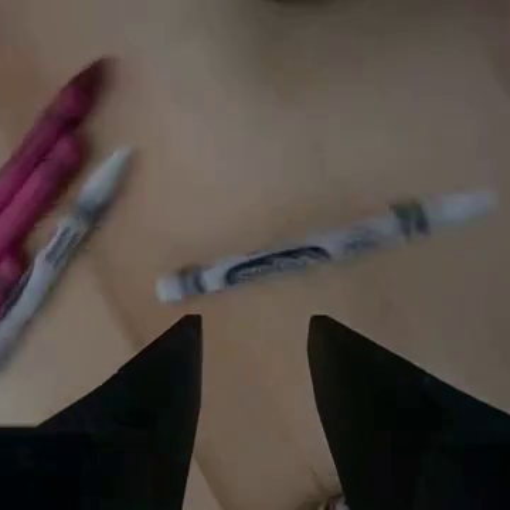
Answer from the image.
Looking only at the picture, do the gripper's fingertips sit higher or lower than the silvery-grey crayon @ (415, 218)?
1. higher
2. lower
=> 2
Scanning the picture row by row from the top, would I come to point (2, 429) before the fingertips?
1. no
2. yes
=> 1
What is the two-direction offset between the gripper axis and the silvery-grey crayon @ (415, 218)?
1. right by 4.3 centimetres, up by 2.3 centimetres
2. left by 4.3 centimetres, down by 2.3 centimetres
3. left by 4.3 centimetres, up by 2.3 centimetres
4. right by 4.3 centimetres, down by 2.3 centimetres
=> 1
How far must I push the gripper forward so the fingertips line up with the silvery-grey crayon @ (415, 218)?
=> 2.4 centimetres
